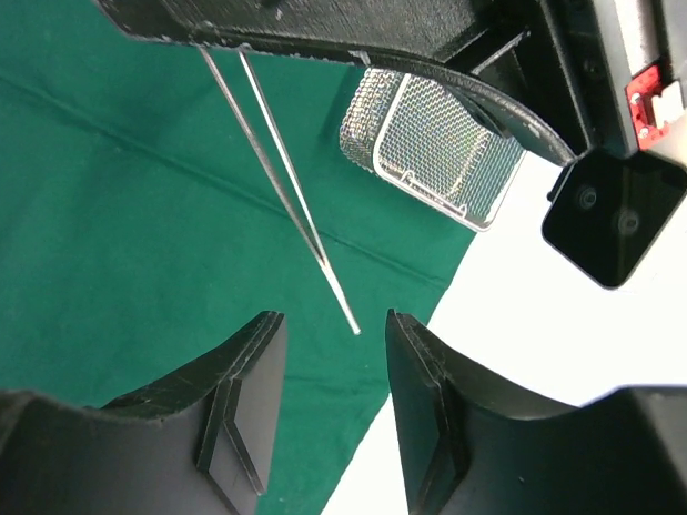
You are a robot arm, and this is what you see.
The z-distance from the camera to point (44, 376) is 34.3 centimeters.
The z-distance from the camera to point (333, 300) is 52.0 centimeters.
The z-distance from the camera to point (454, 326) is 73.2 centimeters.
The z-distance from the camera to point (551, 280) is 71.8 centimeters.
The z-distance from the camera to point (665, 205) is 12.6 centimeters.
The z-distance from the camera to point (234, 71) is 34.5 centimeters.
